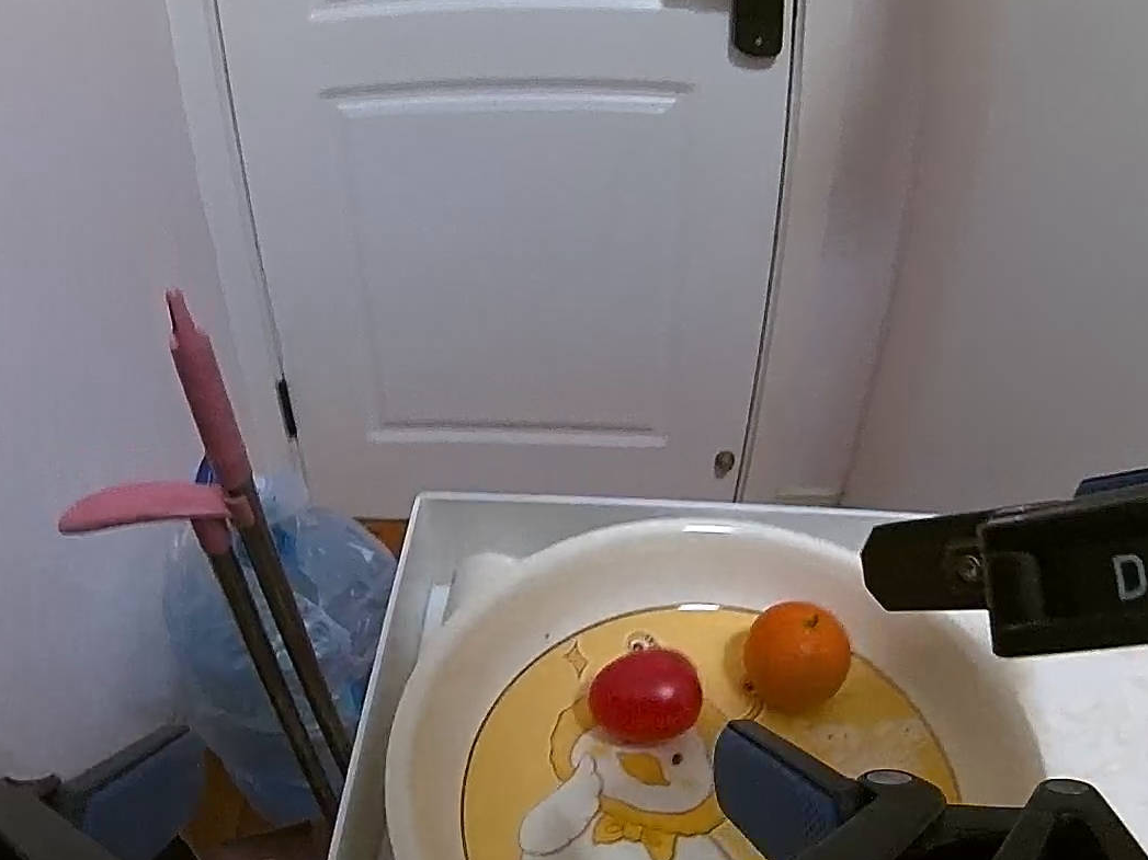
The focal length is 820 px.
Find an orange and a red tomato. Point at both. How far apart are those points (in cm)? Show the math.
Orange: at (795, 649), depth ≈ 24.3 cm
Red tomato: at (643, 698), depth ≈ 23.8 cm
Offset across the image ≈ 5.3 cm
Depth offset = 24.3 − 23.8 = 0.5 cm
Straight-line distance = √(offset across the image² + depth offset²) = √(5.3² + 0.5²) = 5.3 cm
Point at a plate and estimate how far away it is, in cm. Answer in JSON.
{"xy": [533, 837], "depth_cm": 23.0}
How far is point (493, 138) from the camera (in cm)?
100.0
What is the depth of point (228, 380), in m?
1.241
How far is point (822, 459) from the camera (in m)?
1.295
